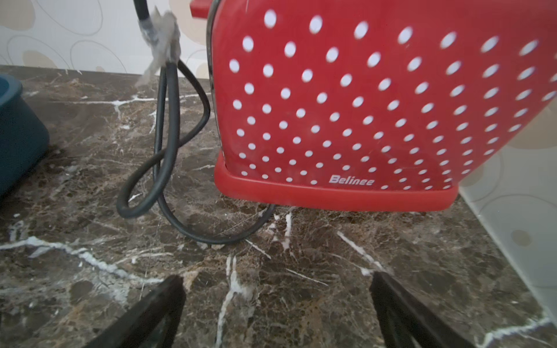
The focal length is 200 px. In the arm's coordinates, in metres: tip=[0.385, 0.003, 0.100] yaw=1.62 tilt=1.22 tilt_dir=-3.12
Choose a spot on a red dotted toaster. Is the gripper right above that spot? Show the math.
Red dotted toaster: pixel (368, 98)
Spot straight below the gripper: (270, 317)
Error right in the picture ≈ 0.055 m
Error up in the picture ≈ 0.092 m
Picture right, in the arm's axes = (cos(yaw), sin(yaw)) = (cos(1.62), sin(1.62)) = (-0.049, 0.999)
Picture up, in the arm's axes = (-sin(yaw), cos(yaw)) = (-0.999, -0.049)
Move = error right × picture right + error up × picture up = 0.055 × (-0.049, 0.999) + 0.092 × (-0.999, -0.049) = (-0.095, 0.050) m
Goal = tip + move = (0.385, 0.003) + (-0.095, 0.050) = (0.290, 0.053) m
Length of the move = √((-0.095)² + 0.050²) = 0.107 m
Lined up (within 0.02 m)? 0.107 ≥ 0.02, so no
